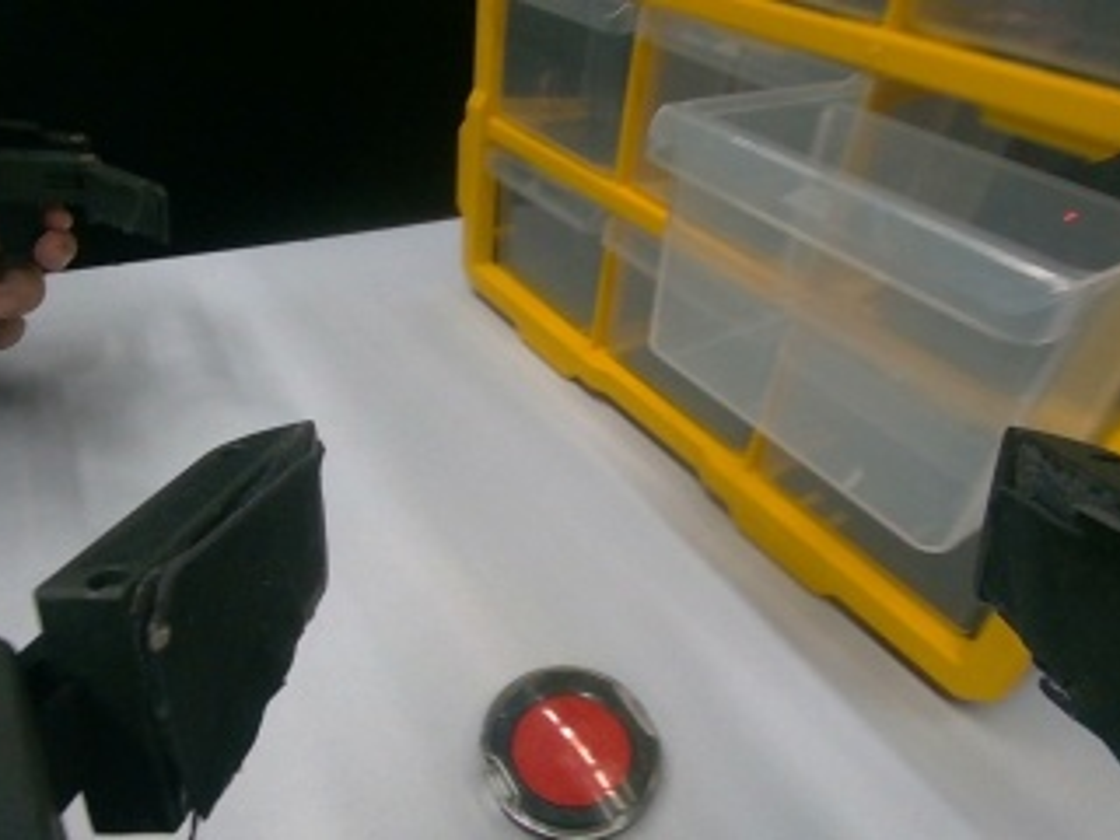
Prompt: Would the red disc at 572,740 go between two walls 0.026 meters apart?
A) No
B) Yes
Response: A)

